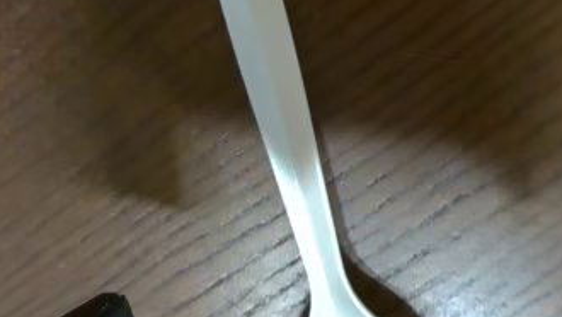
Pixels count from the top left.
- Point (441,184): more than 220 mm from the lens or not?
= no
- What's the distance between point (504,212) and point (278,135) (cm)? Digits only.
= 5
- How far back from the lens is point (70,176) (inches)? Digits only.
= 5
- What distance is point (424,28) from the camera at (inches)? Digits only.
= 4
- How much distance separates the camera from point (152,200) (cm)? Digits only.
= 12
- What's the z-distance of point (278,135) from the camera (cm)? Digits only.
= 11
